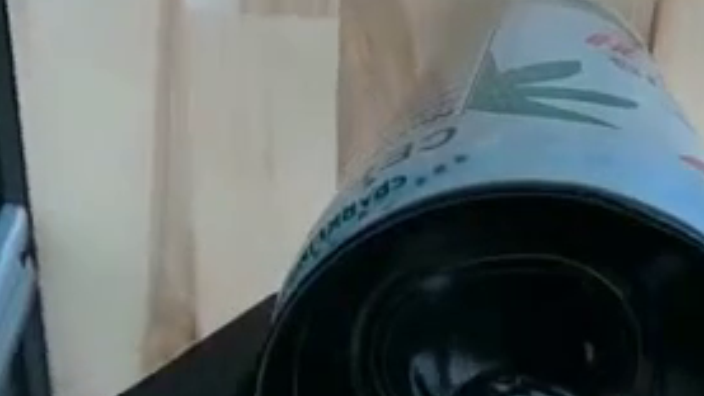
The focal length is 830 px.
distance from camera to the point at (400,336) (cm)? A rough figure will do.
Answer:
8 cm, roughly.
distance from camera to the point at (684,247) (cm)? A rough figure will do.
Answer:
7 cm, roughly.
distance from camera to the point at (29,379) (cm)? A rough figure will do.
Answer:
30 cm, roughly.
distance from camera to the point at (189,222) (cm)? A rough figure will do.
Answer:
28 cm, roughly.
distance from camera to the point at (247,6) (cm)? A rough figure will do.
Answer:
25 cm, roughly.
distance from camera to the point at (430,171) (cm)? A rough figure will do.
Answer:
8 cm, roughly.
